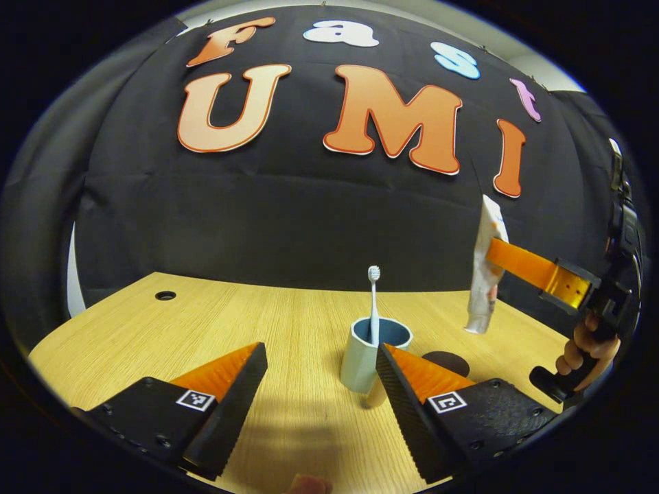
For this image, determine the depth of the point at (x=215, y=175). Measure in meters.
~0.474 m.
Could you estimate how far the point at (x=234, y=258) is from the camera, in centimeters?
~54.8 cm.
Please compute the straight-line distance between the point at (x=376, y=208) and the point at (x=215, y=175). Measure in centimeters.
~42.5 cm.
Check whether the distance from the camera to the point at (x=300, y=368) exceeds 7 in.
Yep.
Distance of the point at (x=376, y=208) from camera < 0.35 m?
Nope.
